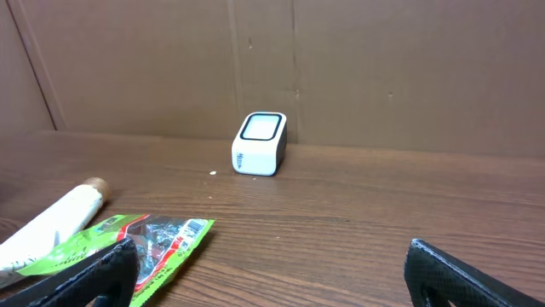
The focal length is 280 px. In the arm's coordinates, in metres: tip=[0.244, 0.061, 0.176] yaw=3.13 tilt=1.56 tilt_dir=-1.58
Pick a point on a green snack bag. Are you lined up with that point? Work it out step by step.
Green snack bag: pixel (165, 235)
Going straight down, the gripper lands: below the image
Offset right in the image: about -0.146 m
Offset up in the image: about 0.198 m
Image right, in the arm's axes = (cos(yaw), sin(yaw)) = (cos(3.13), sin(3.13)) = (-1.000, 0.012)
Image up, in the arm's axes = (-sin(yaw), cos(yaw)) = (-0.012, -1.000)
Move = offset right * image right + offset up * image up = -0.146 * (-1.000, 0.012) + 0.198 * (-0.012, -1.000) = (0.144, -0.200) m
Target = tip + move = (0.244, 0.061) + (0.144, -0.200) = (0.388, -0.139) m
Distance to move = sqrt(0.144^2 + (-0.200)^2) = 0.246 m
Lined up (within 0.02 m)? 0.246 >= 0.02, so no
